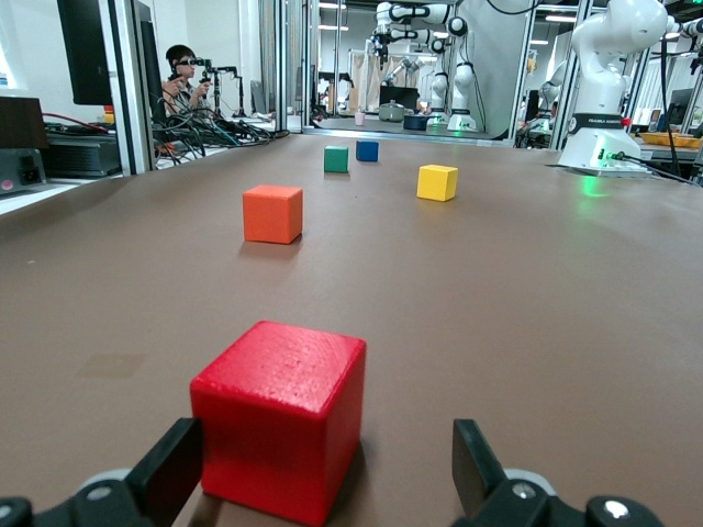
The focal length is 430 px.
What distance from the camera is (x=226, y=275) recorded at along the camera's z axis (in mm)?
347

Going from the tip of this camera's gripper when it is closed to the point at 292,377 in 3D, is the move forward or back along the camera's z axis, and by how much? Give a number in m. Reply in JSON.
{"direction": "back", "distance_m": 0.023}

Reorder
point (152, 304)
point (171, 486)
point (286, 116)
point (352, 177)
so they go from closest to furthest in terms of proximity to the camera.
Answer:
point (171, 486) → point (152, 304) → point (352, 177) → point (286, 116)

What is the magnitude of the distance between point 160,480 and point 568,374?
0.212m

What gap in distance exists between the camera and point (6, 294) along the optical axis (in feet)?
0.958

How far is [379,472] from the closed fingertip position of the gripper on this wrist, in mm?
28

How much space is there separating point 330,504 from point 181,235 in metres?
0.356

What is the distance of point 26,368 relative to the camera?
217 mm

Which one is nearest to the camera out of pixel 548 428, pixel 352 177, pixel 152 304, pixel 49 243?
pixel 548 428

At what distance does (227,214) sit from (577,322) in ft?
1.314

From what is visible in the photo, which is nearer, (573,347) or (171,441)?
(171,441)

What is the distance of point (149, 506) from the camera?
0.369 feet

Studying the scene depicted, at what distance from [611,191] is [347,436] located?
0.908 m

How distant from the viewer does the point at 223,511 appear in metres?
0.148

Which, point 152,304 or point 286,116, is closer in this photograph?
point 152,304

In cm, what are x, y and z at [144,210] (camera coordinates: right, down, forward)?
(-26.1, -7.2, 52.5)

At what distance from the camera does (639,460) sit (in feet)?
0.592

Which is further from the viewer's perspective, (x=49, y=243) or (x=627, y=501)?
(x=49, y=243)

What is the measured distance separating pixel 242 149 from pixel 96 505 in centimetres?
119.1

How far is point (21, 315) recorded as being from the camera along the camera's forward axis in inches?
10.52

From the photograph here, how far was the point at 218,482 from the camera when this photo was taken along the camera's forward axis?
0.486ft

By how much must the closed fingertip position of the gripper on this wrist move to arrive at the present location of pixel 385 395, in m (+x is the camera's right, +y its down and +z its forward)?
(0.025, 0.002, 0.049)

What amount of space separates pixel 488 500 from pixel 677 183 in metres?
1.211

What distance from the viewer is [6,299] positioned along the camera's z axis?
11.29 inches

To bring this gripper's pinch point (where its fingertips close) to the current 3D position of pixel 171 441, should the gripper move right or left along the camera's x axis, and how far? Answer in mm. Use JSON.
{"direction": "left", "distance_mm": 46}

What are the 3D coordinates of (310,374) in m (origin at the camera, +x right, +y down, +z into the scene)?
(-0.015, 0.036, 0.143)

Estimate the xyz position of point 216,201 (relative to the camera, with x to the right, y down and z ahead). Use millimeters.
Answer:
(-193, -93, 592)
